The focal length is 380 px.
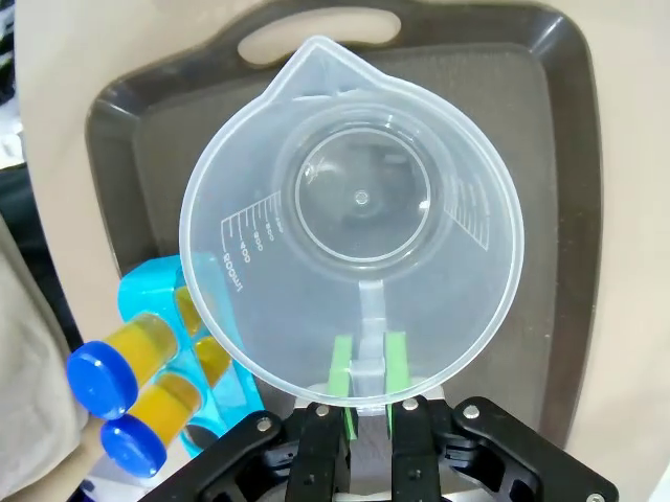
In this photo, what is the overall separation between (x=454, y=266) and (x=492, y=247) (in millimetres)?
35

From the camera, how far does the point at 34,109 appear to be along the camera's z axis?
20.3 centimetres

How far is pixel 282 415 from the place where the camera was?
0.872 feet

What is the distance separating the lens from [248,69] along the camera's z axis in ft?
0.62

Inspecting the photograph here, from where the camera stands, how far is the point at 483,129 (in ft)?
0.63

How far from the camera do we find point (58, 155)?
8.46 inches

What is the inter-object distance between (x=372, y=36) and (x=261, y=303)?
5.87 inches

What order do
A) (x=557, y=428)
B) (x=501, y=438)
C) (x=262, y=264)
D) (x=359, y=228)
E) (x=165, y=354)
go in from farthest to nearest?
1. (x=557, y=428)
2. (x=359, y=228)
3. (x=165, y=354)
4. (x=262, y=264)
5. (x=501, y=438)

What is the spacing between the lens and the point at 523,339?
23.4 centimetres

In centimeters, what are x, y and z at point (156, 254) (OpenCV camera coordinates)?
(-11.7, -0.2, 22.6)

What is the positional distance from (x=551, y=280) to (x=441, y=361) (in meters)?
0.15

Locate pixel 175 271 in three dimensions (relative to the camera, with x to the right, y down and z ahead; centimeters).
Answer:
(-8.5, 0.7, 18.7)

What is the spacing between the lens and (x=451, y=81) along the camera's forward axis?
18.6cm

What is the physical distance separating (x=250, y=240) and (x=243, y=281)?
0.02 metres

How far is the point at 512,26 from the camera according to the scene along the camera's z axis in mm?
161

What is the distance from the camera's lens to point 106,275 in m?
0.24

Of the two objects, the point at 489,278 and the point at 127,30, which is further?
the point at 127,30

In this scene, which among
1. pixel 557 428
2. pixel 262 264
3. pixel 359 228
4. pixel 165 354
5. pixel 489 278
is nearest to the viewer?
pixel 489 278

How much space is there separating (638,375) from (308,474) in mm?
322

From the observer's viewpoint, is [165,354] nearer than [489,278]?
No

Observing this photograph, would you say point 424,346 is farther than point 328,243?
No

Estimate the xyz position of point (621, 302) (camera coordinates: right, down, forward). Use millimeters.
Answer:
(210, 34, 226)

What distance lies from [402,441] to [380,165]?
0.14 m
